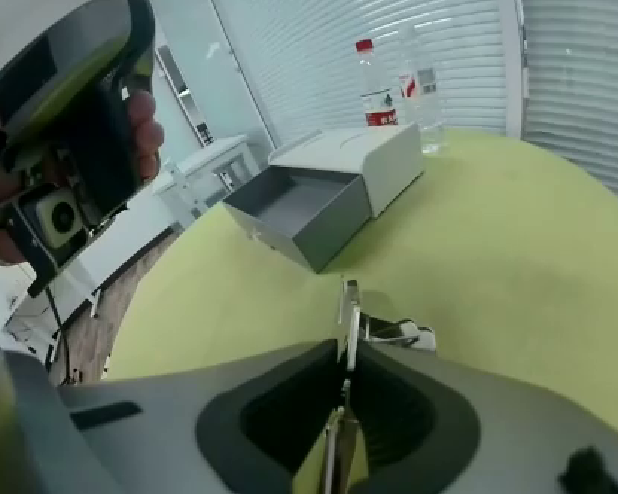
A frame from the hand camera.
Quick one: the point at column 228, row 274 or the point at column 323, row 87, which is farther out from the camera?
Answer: the point at column 323, row 87
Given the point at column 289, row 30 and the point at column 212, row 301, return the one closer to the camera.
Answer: the point at column 212, row 301
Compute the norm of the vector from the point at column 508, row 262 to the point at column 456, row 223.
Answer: 7.8 cm
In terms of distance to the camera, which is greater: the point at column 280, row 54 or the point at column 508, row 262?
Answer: the point at column 280, row 54
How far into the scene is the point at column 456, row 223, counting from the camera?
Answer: 22.8 cm
